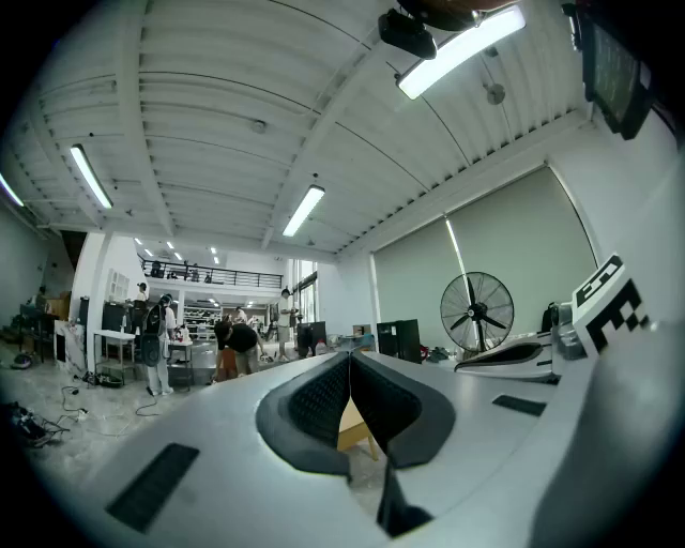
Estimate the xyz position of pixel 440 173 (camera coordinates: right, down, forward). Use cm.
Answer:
(127.7, -133.1, 178.2)

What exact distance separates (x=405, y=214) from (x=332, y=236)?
149.1cm

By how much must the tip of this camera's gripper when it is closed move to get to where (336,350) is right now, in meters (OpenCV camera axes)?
(-0.171, 1.453, 2.842)

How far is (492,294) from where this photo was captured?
3.865 feet

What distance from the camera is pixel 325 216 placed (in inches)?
102.61

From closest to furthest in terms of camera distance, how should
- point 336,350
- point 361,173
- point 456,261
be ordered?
point 361,173
point 456,261
point 336,350

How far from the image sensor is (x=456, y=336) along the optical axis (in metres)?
1.40

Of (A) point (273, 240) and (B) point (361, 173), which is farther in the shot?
(A) point (273, 240)

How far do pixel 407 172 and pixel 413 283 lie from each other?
1.71m

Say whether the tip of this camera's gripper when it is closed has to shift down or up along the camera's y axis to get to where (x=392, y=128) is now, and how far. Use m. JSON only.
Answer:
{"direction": "up", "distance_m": 1.465}

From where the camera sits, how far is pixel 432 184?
6.511ft

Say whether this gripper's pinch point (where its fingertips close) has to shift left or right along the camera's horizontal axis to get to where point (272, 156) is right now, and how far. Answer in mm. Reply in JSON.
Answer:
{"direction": "left", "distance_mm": 787}

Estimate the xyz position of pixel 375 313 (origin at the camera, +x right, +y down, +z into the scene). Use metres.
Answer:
(0.586, 0.781, 3.063)

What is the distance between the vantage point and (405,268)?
2783mm

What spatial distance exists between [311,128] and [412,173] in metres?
1.34

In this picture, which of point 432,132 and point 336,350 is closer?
point 432,132

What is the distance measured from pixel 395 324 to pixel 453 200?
1.89 metres

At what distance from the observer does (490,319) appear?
1147mm

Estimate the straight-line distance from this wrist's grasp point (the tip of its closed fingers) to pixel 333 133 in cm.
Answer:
182.6

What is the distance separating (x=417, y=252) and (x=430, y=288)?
0.65 meters

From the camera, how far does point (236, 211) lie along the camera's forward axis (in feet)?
7.06

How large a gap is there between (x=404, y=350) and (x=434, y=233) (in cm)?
184.0

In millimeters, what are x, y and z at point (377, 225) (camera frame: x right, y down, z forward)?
(617, -916, 2992)

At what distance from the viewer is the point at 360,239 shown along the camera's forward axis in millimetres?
3407

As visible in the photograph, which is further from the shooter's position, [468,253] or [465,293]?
[468,253]

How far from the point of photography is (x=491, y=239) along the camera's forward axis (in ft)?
5.45

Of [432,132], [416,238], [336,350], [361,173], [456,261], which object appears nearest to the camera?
[432,132]
